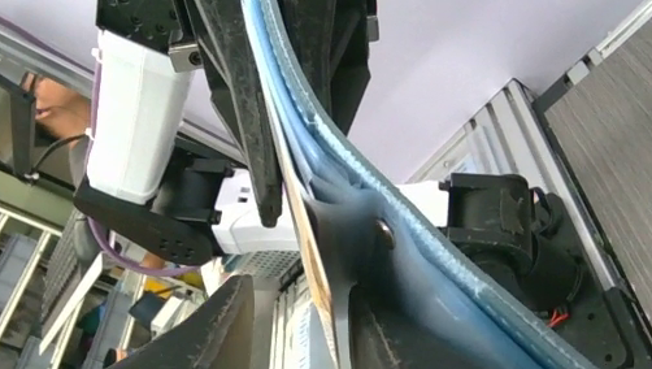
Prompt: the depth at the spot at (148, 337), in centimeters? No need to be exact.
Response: 382 centimeters

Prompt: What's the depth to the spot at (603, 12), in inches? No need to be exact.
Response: 26 inches

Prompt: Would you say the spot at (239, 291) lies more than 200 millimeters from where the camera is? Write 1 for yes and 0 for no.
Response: 0

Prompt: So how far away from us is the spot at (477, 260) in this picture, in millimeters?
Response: 431 millimeters

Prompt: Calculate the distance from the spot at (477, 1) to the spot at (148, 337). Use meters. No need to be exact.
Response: 3.69 meters

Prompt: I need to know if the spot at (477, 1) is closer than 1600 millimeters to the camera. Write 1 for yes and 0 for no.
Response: 1

